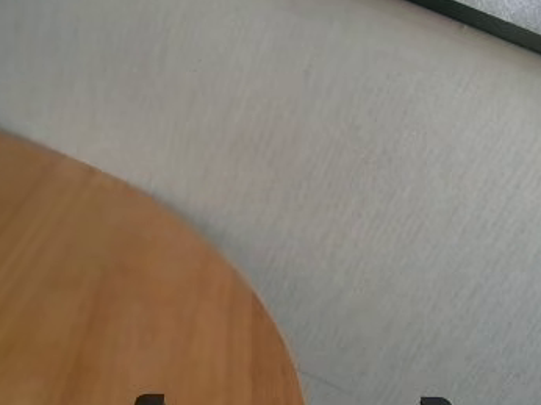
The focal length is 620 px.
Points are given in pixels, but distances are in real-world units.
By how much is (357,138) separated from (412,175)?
56 millimetres

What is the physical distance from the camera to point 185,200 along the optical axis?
58.3cm

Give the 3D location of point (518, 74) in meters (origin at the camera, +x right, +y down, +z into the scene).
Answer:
(0.188, -0.097, 0.481)

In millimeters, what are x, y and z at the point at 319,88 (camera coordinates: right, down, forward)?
(40, -94, 521)

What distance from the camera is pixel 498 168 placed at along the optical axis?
0.507 meters

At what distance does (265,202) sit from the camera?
1.854 feet

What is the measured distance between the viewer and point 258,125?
54.3 centimetres

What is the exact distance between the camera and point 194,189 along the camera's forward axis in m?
0.577

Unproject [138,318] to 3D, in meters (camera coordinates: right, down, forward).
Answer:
(-0.089, 0.078, 0.410)

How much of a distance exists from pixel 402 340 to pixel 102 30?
39.1cm

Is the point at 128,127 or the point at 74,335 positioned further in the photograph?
the point at 128,127

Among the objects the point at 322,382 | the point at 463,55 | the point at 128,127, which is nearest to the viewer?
the point at 463,55

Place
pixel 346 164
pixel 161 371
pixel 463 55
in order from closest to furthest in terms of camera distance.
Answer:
pixel 161 371
pixel 463 55
pixel 346 164

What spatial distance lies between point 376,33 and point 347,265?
0.201 metres

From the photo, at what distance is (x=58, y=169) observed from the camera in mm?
565

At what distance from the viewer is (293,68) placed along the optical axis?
0.520 m

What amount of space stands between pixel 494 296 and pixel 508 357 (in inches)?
2.50

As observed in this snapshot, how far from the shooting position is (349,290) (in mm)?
573

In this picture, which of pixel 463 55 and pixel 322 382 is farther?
pixel 322 382

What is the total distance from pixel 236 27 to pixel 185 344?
26.8 centimetres

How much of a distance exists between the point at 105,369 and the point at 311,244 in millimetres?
259

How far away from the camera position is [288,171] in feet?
1.806

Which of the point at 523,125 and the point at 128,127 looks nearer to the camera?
the point at 523,125
